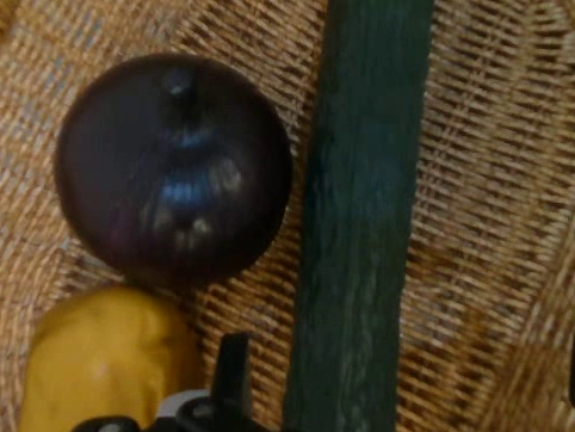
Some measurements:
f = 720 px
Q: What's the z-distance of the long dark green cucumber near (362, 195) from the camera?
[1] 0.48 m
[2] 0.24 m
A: 2
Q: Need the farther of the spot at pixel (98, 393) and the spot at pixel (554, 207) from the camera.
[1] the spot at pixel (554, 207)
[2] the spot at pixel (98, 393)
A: 1
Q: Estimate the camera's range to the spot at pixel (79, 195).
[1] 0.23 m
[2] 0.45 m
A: 1
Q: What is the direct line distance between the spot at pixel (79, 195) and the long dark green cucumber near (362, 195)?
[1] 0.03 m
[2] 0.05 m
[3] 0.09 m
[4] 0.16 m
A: 3
